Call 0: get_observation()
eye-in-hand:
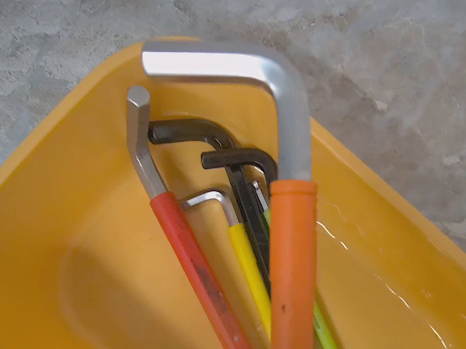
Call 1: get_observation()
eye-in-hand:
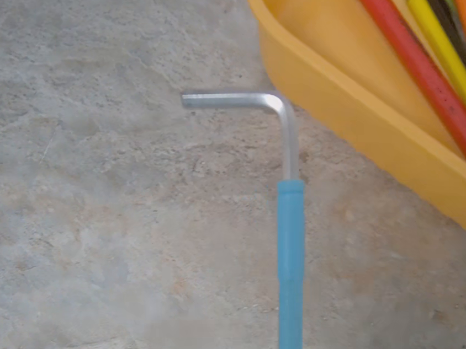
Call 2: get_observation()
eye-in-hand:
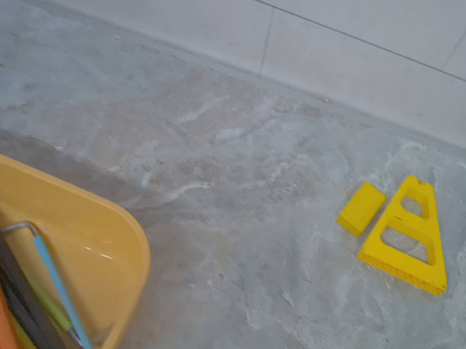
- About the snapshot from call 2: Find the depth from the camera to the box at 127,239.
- 320 mm
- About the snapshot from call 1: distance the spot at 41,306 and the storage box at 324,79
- 192 mm
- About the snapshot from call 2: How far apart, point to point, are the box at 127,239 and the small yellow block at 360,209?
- 242 mm
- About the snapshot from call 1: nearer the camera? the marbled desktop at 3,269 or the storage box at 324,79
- the storage box
